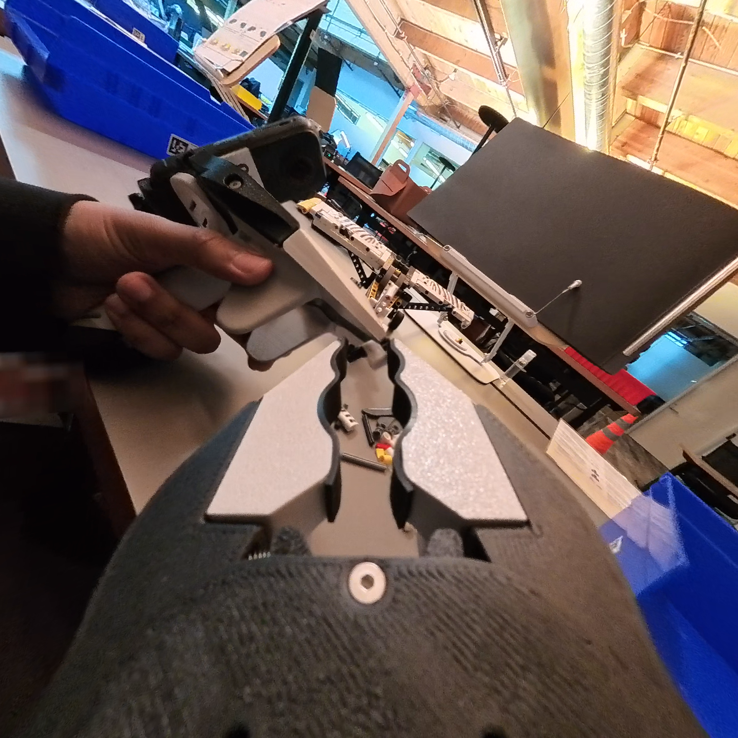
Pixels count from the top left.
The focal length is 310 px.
The spot at (x=649, y=505) lies at roughly 295 mm from the camera.
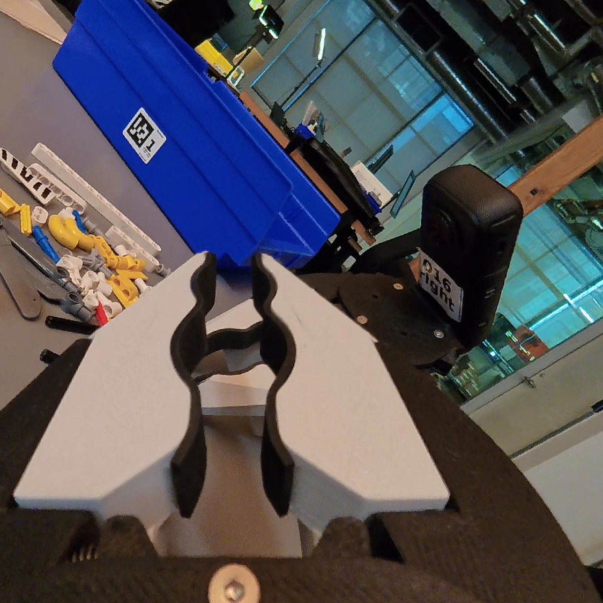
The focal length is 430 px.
The spot at (x=423, y=367) lies at roughly 237 mm from the camera.
